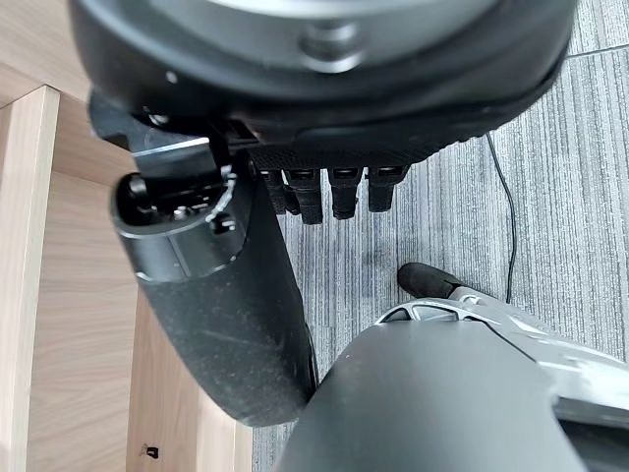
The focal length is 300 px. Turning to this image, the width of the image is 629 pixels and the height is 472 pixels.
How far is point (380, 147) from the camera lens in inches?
2.67

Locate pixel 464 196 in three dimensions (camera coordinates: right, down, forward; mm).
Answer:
(290, -96, 580)

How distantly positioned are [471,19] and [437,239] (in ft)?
1.925

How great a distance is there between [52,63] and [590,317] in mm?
826

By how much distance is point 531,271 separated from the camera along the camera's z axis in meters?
0.531

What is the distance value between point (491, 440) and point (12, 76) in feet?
1.717

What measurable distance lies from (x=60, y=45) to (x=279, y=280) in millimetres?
406

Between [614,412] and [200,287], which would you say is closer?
[200,287]

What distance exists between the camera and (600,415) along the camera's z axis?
0.435ft

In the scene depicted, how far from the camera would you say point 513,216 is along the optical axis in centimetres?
54.8

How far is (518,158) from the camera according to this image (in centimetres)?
55.6

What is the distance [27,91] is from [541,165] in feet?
2.555

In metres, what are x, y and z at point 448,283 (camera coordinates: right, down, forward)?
(0.246, 0.069, 0.549)

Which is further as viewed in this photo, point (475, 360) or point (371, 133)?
point (475, 360)

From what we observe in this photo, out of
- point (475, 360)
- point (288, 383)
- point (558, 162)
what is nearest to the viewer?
point (288, 383)

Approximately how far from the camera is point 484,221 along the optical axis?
1.849 feet

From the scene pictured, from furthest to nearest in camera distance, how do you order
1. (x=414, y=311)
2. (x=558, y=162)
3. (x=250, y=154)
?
1. (x=558, y=162)
2. (x=414, y=311)
3. (x=250, y=154)

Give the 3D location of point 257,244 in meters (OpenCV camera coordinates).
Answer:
(-0.013, 0.000, 0.066)

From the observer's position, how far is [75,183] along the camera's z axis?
0.560 m

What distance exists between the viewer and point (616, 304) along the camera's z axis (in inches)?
19.04

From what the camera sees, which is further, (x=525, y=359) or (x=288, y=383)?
(x=525, y=359)

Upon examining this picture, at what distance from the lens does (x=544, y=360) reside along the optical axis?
159 millimetres
